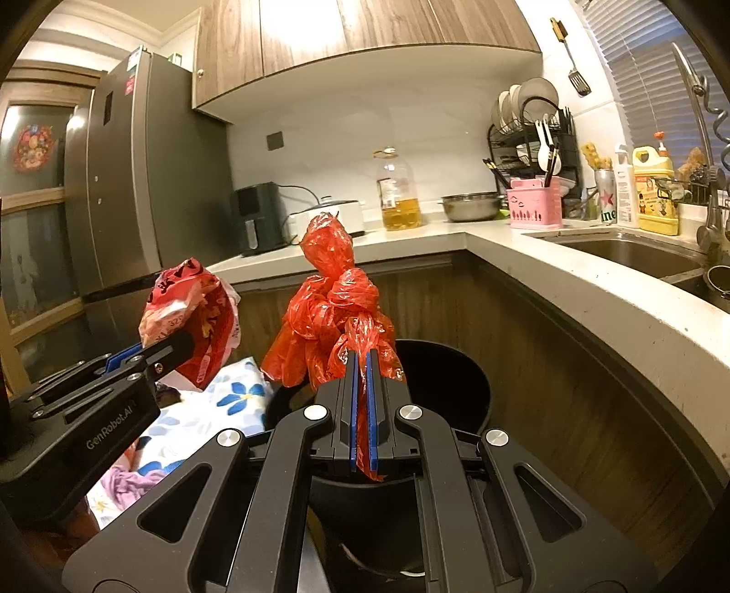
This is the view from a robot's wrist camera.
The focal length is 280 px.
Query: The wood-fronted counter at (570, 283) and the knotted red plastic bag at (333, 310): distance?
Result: 252 millimetres
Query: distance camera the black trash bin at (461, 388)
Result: 299 millimetres
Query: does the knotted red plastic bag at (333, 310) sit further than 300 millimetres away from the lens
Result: No
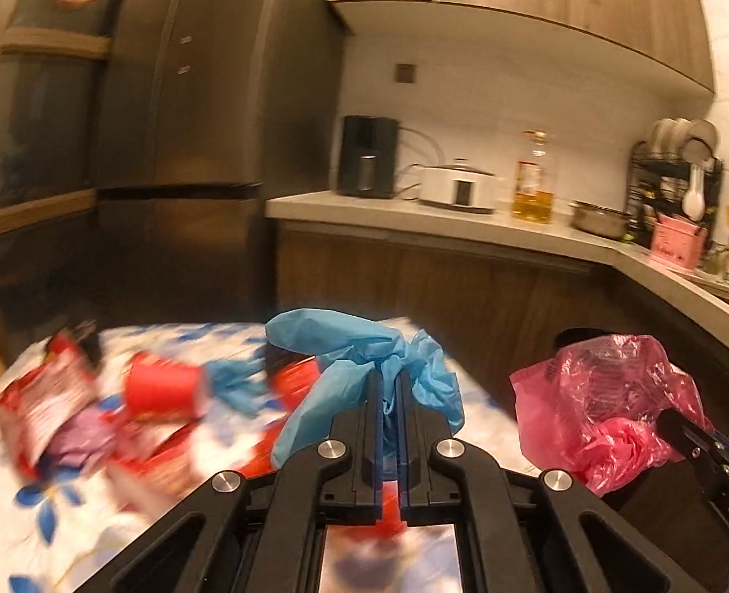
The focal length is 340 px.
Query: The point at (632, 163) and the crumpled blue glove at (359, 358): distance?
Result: 1632 millimetres
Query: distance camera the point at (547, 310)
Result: 880 millimetres
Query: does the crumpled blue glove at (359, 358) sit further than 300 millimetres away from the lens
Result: No
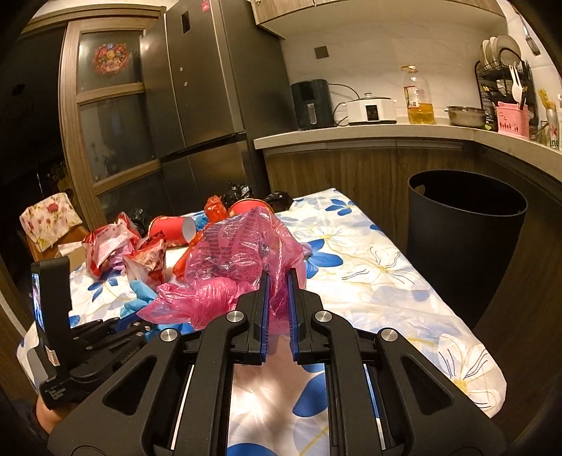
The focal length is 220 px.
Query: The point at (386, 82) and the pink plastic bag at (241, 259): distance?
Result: 1418 millimetres
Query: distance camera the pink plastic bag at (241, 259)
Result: 141 millimetres
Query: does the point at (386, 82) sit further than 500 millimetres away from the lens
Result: Yes
